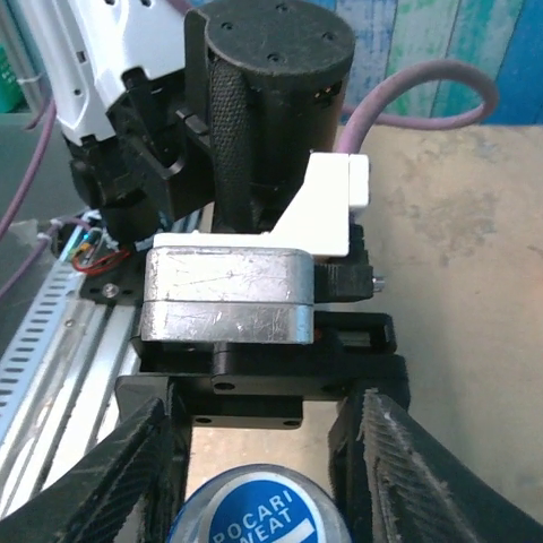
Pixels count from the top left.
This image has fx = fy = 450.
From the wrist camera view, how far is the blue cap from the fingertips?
approximately 2.6 centimeters
